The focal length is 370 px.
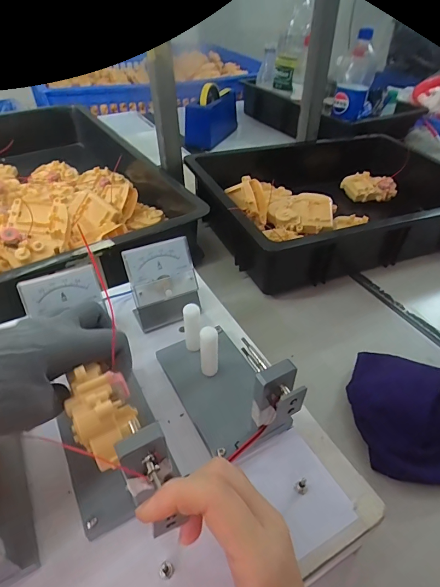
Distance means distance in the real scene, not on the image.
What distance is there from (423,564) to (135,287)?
0.340 meters

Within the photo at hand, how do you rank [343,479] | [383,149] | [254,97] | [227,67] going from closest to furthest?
[343,479], [383,149], [254,97], [227,67]

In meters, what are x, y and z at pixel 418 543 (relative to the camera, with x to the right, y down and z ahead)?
(0.167, 0.210, 0.311)

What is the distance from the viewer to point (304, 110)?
2.274 feet

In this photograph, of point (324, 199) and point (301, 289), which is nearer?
point (301, 289)

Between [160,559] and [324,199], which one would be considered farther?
[324,199]

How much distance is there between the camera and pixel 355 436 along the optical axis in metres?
0.358

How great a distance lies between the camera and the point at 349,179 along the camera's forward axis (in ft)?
2.373

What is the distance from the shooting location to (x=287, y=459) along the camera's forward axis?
0.284m

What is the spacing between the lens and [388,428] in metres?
0.344

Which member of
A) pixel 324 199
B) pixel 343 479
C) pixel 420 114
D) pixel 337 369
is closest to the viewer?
pixel 343 479

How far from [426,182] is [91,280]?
66.5cm

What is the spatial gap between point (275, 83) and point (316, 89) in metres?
0.400

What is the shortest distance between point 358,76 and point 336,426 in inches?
31.98

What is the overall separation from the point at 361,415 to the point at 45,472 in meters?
0.281

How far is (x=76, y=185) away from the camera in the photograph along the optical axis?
0.689 meters

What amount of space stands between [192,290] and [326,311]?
20.9 cm

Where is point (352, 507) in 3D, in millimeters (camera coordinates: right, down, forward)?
(93, 150, 259)

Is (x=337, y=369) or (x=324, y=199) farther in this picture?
(x=324, y=199)

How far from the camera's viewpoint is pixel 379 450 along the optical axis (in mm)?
342

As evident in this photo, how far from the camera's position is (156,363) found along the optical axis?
13.64 inches

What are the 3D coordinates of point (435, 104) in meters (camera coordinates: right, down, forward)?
(0.587, -0.516, 1.010)

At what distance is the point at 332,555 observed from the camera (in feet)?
0.790
